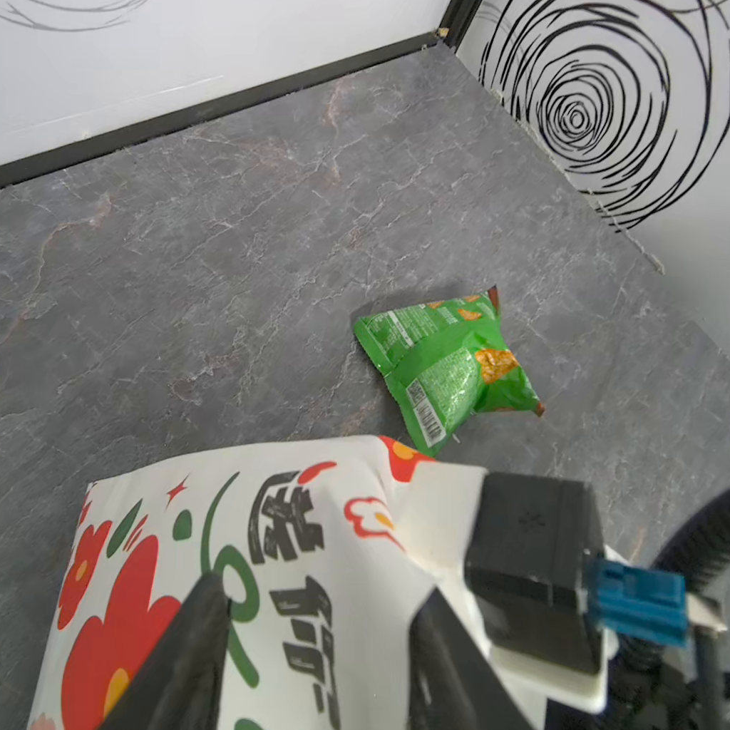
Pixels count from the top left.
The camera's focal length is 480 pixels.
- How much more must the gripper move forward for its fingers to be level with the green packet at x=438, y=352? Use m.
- Roughly 0.265m
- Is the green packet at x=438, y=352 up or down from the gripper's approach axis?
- Down
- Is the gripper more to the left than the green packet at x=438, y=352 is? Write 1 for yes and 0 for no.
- 1
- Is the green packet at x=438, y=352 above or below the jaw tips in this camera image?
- Above
